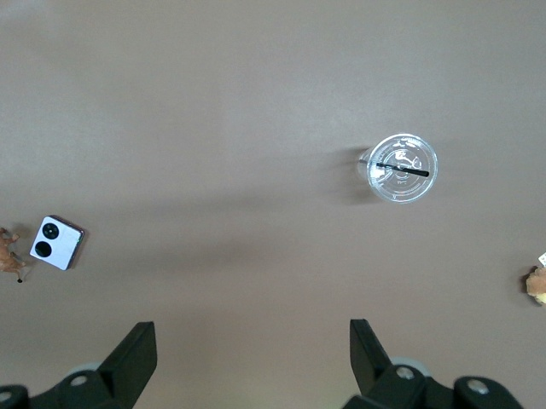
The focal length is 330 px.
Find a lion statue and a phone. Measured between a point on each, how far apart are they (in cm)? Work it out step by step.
Lion statue: at (9, 254), depth ≈ 61.4 cm
Phone: at (56, 243), depth ≈ 61.1 cm
Difference across the image ≈ 9.3 cm
Depth difference = 61.4 - 61.1 = 0.3 cm
Straight-line distance = √(difference across the image² + depth difference²) = √(9.3² + 0.3²) = 9.3 cm
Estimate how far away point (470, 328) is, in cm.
63.8
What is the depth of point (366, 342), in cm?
12.6
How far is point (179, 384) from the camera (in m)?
0.670
